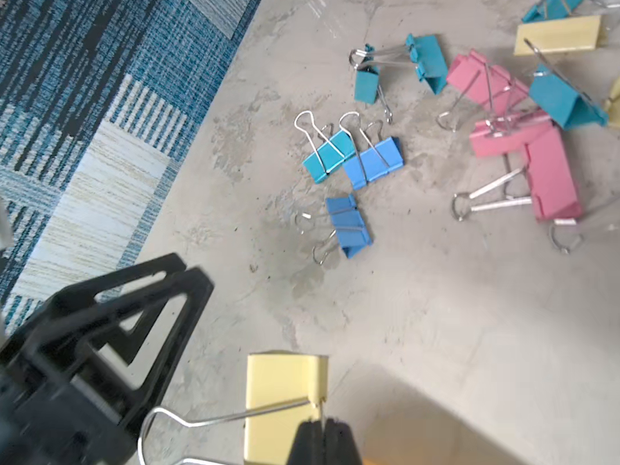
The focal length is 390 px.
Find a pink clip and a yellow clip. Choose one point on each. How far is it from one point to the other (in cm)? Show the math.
Pink clip: at (552, 186), depth ≈ 24.3 cm
Yellow clip: at (571, 33), depth ≈ 26.1 cm
Gap across the image ≈ 10.0 cm
Depth gap = 26.1 - 24.3 = 1.8 cm
Total distance = sqrt(gap across the image^2 + depth gap^2) = sqrt(10.0^2 + 1.8^2) = 10.2 cm
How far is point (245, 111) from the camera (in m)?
0.524
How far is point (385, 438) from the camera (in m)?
0.266
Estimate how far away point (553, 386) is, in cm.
21.9
